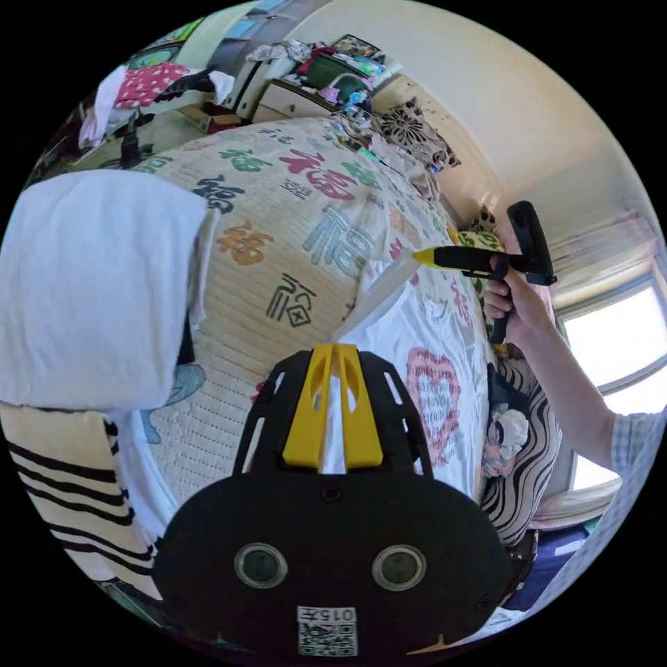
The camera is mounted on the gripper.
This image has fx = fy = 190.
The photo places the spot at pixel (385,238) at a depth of 0.407 m.
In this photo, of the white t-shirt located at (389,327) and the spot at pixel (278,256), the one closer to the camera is the spot at pixel (278,256).
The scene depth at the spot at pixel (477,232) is 1.133 m.
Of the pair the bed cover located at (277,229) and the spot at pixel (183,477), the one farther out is the bed cover located at (277,229).
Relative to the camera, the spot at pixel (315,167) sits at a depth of 0.365 m.
